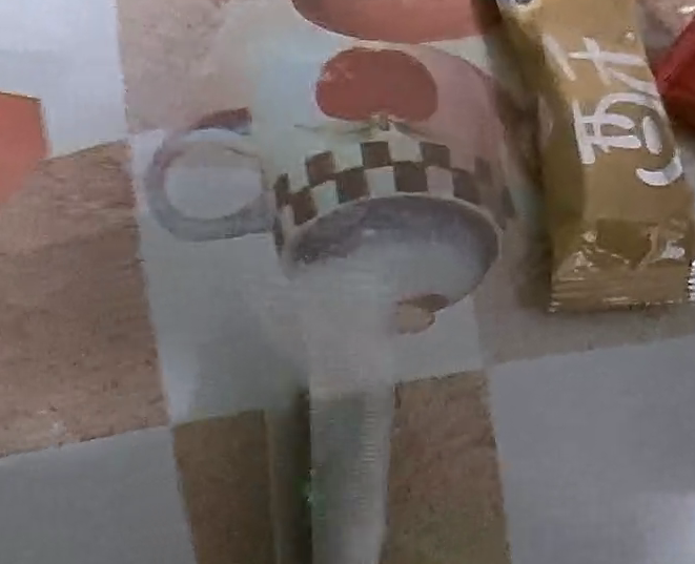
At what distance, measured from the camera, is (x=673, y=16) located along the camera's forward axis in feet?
0.512

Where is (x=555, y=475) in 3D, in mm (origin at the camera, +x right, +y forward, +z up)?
(46, 131, -40)

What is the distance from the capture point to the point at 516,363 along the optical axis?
0.441 ft

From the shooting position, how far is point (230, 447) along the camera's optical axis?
0.127 m

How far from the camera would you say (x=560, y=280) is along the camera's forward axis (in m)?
0.130

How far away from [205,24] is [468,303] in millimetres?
88

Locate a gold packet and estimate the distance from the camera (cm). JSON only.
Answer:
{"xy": [607, 136], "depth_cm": 12.9}

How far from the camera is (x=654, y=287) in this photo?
0.431ft

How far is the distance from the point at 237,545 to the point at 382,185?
8.2 centimetres

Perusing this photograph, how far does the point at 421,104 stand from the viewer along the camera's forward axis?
0.143 meters

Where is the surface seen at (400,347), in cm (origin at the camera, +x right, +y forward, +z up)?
(1.1, 13.3, -1.3)

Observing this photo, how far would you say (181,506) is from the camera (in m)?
0.124

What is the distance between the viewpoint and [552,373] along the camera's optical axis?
0.442 ft

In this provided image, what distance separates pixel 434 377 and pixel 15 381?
3.53 inches

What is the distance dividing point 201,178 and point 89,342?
42 millimetres

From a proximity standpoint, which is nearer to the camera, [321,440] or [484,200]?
[321,440]
